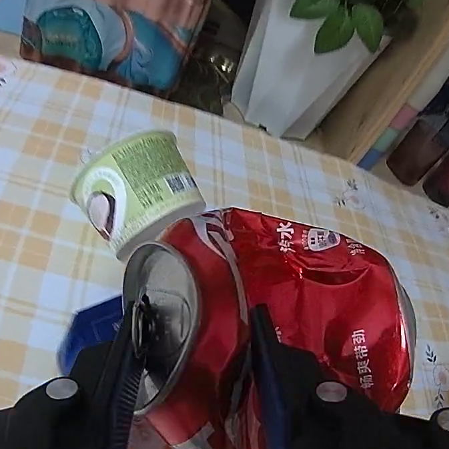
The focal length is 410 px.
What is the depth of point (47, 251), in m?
0.27
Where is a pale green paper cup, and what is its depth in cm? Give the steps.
Location: (136, 187)
Edges: (89, 220), (183, 161)
Apparent span = √((183 - 89)² + (220 - 161)²) = 111 px
Real span ≈ 7.1 cm
Distance from the camera = focal length × real span / apparent span = 410 × 7.1 / 111 = 26.2 cm
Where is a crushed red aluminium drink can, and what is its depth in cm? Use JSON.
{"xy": [336, 301], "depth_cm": 13.6}
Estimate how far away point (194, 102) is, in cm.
51.2
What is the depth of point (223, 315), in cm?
10.6
